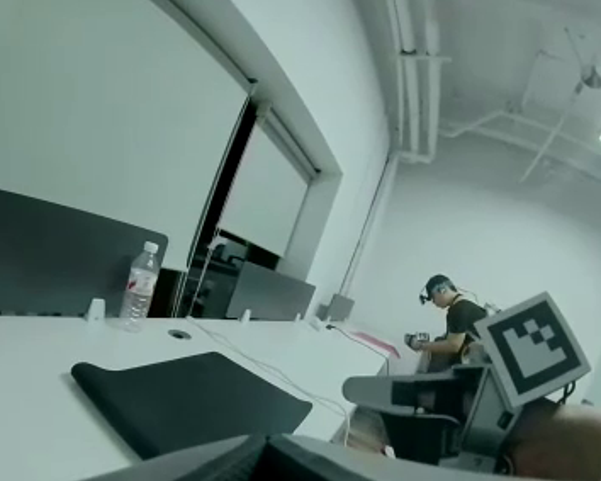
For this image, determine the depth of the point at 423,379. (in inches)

about 6.6 inches

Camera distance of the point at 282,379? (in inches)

about 23.0 inches

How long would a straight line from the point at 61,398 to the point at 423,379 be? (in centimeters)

about 43.5 centimeters

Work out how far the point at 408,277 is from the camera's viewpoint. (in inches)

about 111.2 inches

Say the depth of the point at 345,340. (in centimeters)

about 146.7 centimeters

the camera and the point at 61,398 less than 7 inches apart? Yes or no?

no

